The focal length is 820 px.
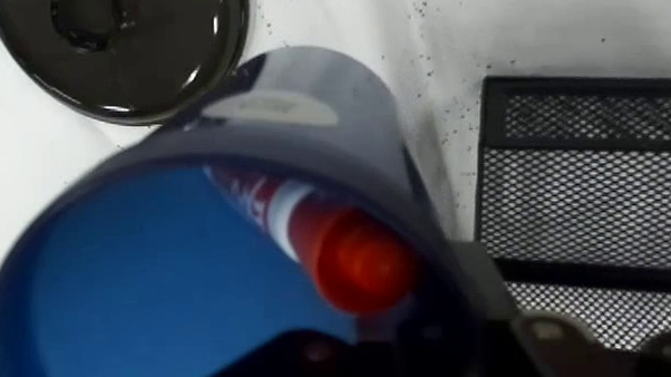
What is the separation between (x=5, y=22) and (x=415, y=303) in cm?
27.9

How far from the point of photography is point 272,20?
1.141 feet

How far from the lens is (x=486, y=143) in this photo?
29.6 cm

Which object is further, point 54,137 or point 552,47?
point 54,137

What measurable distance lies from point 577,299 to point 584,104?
0.09 m

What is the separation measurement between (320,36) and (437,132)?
0.218ft

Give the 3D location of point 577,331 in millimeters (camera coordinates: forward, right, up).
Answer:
(129, 38, -22)

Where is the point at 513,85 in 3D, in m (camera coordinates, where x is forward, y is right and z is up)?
(0.333, 0.071, 0.041)

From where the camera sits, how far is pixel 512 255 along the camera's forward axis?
0.37 metres

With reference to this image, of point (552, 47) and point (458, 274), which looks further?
point (552, 47)

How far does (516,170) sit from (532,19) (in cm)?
6.2

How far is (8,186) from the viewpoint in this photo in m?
0.42

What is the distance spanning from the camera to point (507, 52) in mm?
338

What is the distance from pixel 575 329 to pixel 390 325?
3.1cm

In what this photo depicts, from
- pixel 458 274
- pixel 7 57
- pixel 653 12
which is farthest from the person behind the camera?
pixel 7 57

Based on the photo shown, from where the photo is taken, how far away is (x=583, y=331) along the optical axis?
0.13 metres

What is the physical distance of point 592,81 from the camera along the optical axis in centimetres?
32.9

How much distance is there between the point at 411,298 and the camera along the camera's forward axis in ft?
0.48

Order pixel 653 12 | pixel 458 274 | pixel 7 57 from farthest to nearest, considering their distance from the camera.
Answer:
1. pixel 7 57
2. pixel 653 12
3. pixel 458 274

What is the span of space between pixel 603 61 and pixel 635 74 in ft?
0.04

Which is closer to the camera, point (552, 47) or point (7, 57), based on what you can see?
point (552, 47)

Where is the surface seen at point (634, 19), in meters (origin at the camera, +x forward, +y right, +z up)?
(0.322, 0.115, 0.065)

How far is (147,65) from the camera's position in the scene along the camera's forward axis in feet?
1.16
